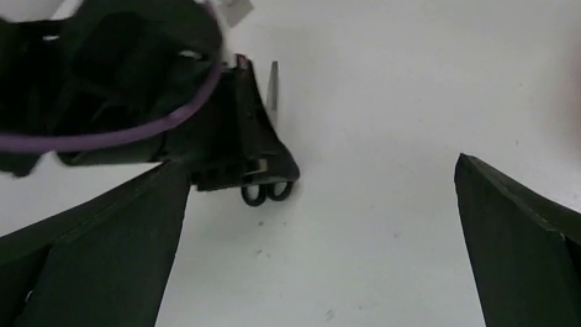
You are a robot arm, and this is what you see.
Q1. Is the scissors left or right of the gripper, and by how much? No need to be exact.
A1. 68 mm left, roughly.

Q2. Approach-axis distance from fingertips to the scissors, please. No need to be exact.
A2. Around 149 mm forward.

